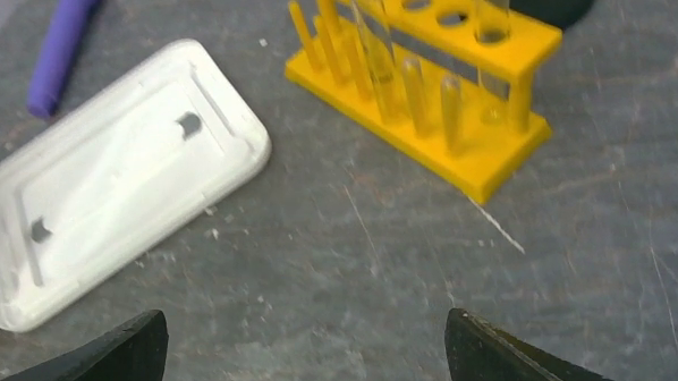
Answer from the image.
From the white lid, the jaws are off to the right as seen in the photo.
Carrying the yellow rack seen at (474, 159) to the white lid means a horizontal move to the left in the frame.
